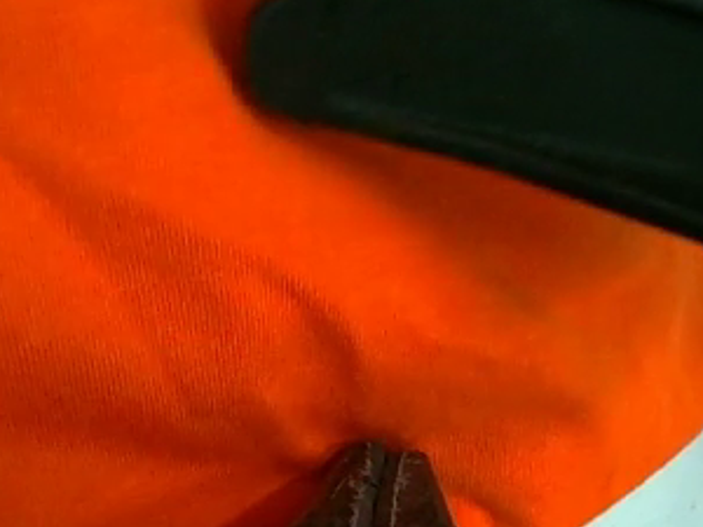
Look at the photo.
How far does the spot at pixel (x=610, y=141) lie from the point of view of this shot?
A) 18.3 cm
B) 11.0 cm
B
Report the point-to-point distance between the spot at pixel (x=167, y=69) and the spot at pixel (x=50, y=204). Answer in cm.
2.1 cm
How much distance separates the camera from the spot at pixel (x=167, y=69)?
A) 7.6 cm
B) 17.2 cm
C) 11.4 cm
C
How far from the camera would you say the spot at pixel (x=48, y=228) is?
A) 10.8 cm
B) 5.6 cm
C) 2.9 cm
D) 1.5 cm
A
the depth at the spot at pixel (x=343, y=62)?
A) 10.9 cm
B) 21.2 cm
A
Report the depth value at the spot at pixel (x=50, y=204).
A) 10.8 cm
B) 15.6 cm
A
Tell me the distance from the camera to the spot at pixel (x=336, y=493).
A) 5.5 cm
B) 3.8 cm
C) 8.1 cm
D) 11.8 cm
D
